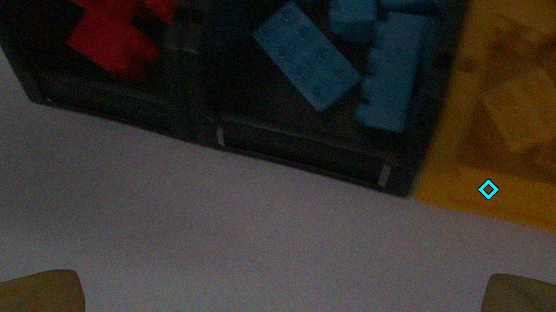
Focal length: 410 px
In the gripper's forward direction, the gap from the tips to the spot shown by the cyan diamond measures 0.093 metres.
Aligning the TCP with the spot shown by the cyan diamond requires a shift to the right.
